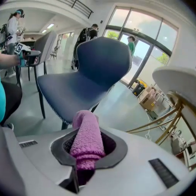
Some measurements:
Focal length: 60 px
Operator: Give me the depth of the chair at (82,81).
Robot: 0.414 m
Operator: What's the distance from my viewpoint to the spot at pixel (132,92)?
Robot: 2.553 m
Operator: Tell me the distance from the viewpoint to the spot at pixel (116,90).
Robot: 1.866 m
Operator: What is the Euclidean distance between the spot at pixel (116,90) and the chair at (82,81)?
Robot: 1.620 m
